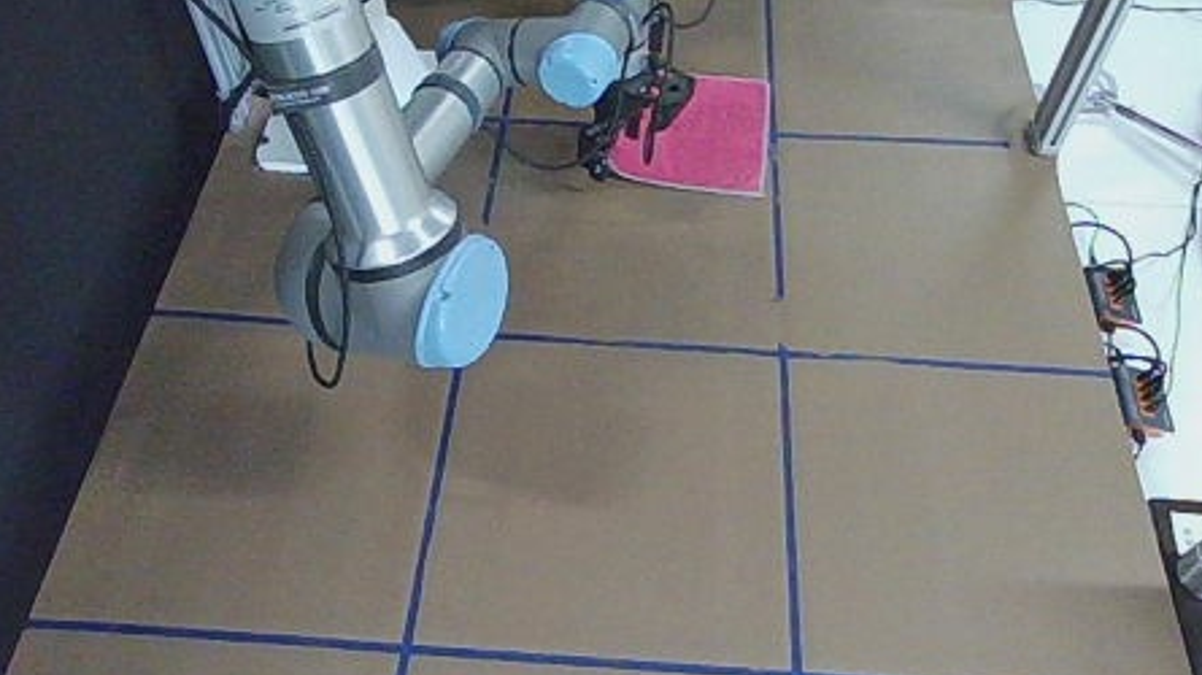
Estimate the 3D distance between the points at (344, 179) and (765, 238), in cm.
72.1
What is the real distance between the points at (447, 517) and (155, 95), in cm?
79.4
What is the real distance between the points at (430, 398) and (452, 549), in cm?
20.1
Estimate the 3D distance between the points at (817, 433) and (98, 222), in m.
0.965
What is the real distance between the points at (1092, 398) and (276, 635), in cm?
97.4
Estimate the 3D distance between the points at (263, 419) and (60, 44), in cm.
49.6
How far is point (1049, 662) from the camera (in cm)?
101.2
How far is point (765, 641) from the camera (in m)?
1.026
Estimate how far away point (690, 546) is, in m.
1.087
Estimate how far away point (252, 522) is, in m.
1.101
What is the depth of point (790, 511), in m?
1.112
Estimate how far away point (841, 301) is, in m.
1.286
